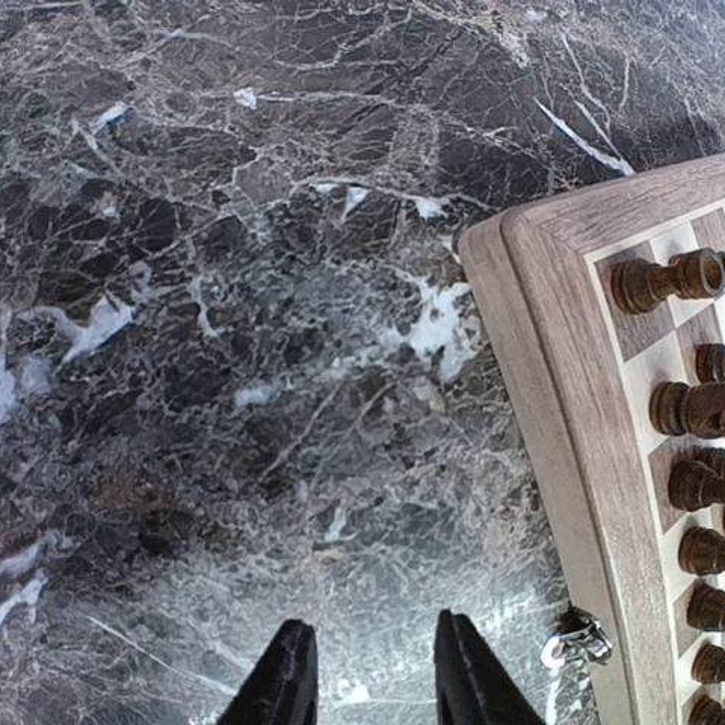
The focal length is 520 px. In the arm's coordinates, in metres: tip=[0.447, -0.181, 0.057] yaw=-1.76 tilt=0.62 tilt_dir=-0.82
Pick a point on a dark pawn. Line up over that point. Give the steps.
Dark pawn: at (718, 363)
Spot straight below the gripper: (317, 578)
Gap right in the picture ≈ 0.128 m
Gap up in the picture ≈ 0.056 m
Picture right, in the arm's axes = (cos(yaw), sin(yaw)) = (cos(-1.76), sin(-1.76)) = (-0.188, -0.982)
Picture up, in the arm's axes = (-sin(yaw), cos(yaw)) = (0.982, -0.188)
Move = gap right × picture right + gap up × picture up = 0.128 × (-0.188, -0.982) + 0.056 × (0.982, -0.188) = (0.031, -0.136) m
Target = tip + move = (0.447, -0.181) + (0.031, -0.136) = (0.478, -0.317) m
Distance to move = √(0.031² + (-0.136)²) = 0.139 m
Lined up before moving (within 0.02 m)? 0.139 ≥ 0.02, so no
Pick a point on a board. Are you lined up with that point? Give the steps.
Board: at (583, 363)
Spot straight below the gripper: (317, 578)
Gap right in the picture ≈ 0.068 m
Gap up in the picture ≈ 0.057 m
Picture right, in the arm's axes = (cos(yaw), sin(yaw)) = (cos(-1.76), sin(-1.76)) = (-0.188, -0.982)
Picture up, in the arm's axes = (-sin(yaw), cos(yaw)) = (0.982, -0.188)
Move = gap right × picture right + gap up × picture up = 0.068 × (-0.188, -0.982) + 0.057 × (0.982, -0.188) = (0.043, -0.077) m
Target = tip + move = (0.447, -0.181) + (0.043, -0.077) = (0.490, -0.258) m
Distance to move = √(0.043² + (-0.077)²) = 0.088 m
Lined up (within 0.02 m)? 0.088 ≥ 0.02, so no
